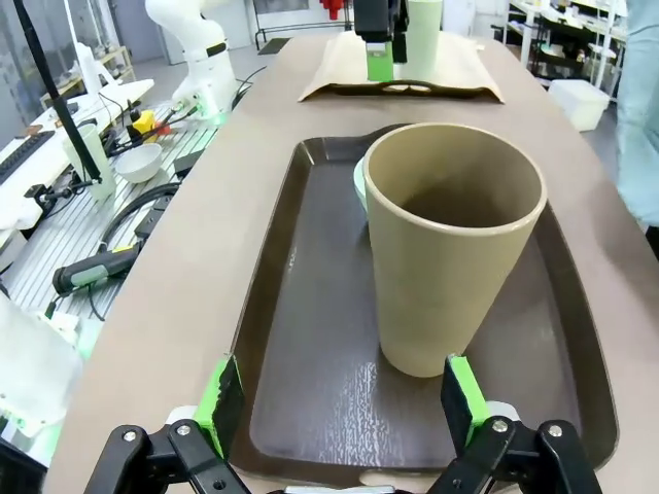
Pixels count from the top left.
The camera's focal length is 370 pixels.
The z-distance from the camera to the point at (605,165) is 1.852 m.
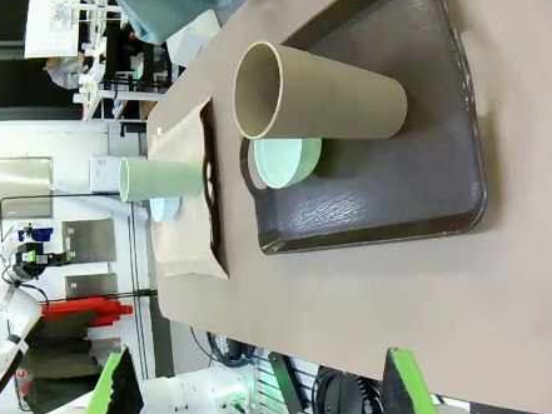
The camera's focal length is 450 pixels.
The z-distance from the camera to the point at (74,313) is 3.721 m.
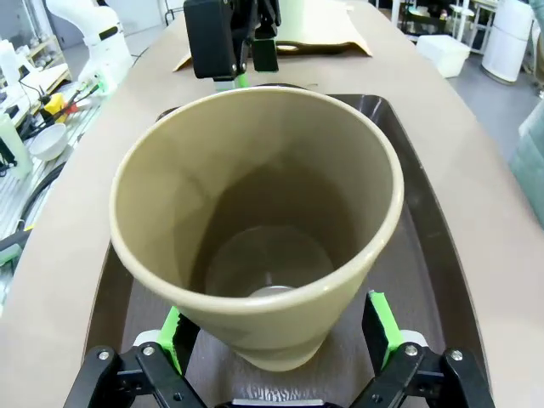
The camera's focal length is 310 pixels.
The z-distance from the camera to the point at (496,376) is 0.168 m.
